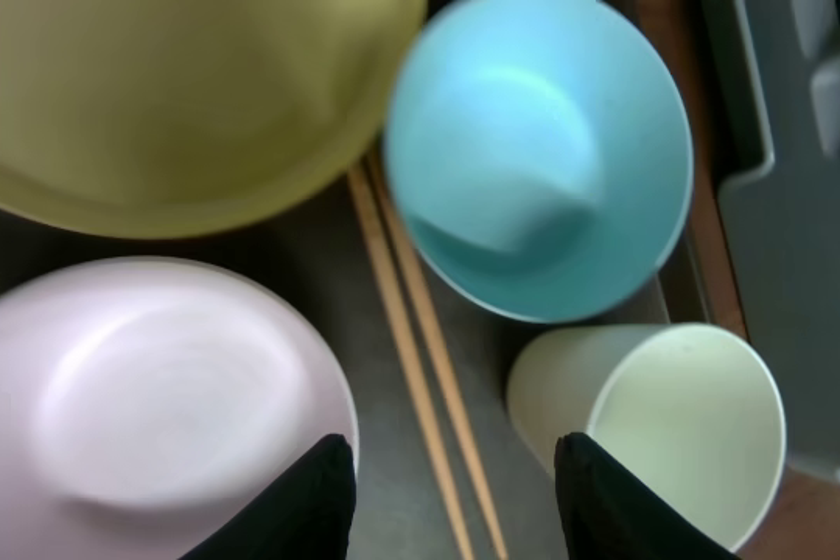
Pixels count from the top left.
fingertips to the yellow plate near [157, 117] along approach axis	121 millimeters
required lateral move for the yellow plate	Left
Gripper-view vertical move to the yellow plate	Up
